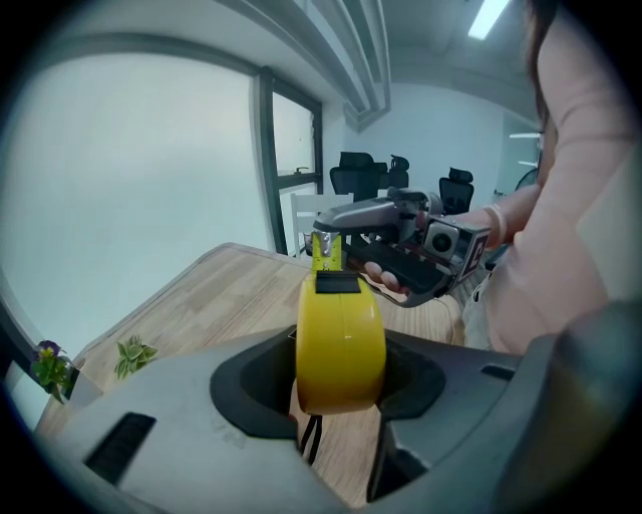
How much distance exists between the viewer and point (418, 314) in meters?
0.267

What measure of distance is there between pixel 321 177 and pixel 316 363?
1968 millimetres

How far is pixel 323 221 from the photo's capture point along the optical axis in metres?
0.120

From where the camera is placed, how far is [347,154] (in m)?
1.214

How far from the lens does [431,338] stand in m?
0.218

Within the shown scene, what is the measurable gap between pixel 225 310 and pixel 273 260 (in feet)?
0.657

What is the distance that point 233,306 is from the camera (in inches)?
11.28

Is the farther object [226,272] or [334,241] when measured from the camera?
[226,272]

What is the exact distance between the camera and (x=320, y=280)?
90 mm

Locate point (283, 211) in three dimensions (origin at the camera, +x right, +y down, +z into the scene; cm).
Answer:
(-36.6, -39.3, 128.2)

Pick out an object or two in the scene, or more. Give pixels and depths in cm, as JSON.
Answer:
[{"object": "black thumb lock", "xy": [338, 284], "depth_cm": 8.8}, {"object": "tape measure", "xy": [341, 342], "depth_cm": 6.5}]

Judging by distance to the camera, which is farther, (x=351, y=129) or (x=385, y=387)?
(x=351, y=129)

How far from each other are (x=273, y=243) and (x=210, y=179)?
0.754 metres

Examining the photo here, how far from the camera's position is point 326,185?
1.796m

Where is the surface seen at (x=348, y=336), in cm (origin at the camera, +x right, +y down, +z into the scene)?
(1.1, 3.8, 6.6)

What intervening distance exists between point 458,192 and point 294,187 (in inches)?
75.92

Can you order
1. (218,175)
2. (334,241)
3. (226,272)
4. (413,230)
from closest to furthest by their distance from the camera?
(334,241) → (413,230) → (226,272) → (218,175)

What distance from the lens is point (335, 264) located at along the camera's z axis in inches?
4.53
